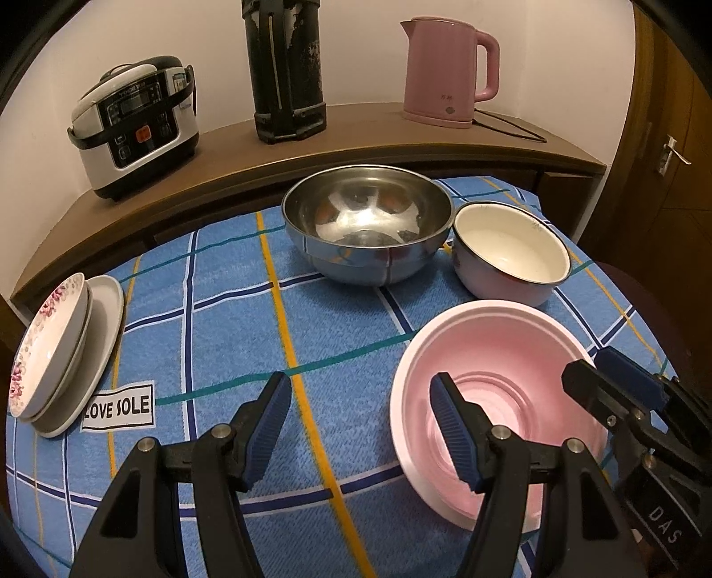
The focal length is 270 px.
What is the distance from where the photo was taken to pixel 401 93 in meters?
0.585

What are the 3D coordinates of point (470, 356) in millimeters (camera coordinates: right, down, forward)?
(66, 30, 150)

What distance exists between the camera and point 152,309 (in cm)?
20.0

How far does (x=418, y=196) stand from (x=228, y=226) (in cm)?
20.3

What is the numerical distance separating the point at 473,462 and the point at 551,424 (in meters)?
0.102

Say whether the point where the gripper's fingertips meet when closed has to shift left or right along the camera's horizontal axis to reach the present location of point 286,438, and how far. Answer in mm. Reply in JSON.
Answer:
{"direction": "left", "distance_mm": 42}

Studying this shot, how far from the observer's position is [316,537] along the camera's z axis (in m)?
0.104

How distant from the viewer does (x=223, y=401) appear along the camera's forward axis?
154 millimetres

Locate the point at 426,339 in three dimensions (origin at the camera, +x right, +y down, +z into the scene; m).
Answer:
(0.032, 0.016, 0.126)

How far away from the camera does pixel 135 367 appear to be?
0.163 m

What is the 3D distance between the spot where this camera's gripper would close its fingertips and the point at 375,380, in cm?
4.0

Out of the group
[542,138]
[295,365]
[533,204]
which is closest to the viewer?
[295,365]

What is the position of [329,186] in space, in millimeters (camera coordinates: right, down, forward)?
(-26, -106, 225)

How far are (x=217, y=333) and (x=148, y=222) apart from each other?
0.216m

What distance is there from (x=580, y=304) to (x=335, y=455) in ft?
0.831

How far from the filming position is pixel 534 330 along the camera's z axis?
0.436ft

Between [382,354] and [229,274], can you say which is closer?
[382,354]

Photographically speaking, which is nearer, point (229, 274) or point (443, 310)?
point (443, 310)

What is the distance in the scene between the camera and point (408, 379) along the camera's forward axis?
0.115 meters

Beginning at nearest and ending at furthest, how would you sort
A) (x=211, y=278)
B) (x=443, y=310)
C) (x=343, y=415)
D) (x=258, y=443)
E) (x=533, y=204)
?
(x=258, y=443) → (x=343, y=415) → (x=443, y=310) → (x=211, y=278) → (x=533, y=204)

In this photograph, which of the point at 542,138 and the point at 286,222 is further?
the point at 542,138

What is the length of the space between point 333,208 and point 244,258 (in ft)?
0.309

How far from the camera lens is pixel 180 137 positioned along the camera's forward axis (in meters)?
0.284

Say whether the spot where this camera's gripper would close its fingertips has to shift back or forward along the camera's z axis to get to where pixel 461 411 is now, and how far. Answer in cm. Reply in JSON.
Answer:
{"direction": "back", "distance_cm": 4.3}

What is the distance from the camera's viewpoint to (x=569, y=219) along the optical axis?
588 millimetres

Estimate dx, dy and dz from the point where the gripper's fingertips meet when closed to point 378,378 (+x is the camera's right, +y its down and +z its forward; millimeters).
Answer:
(13, 11, 37)

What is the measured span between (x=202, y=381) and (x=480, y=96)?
641mm
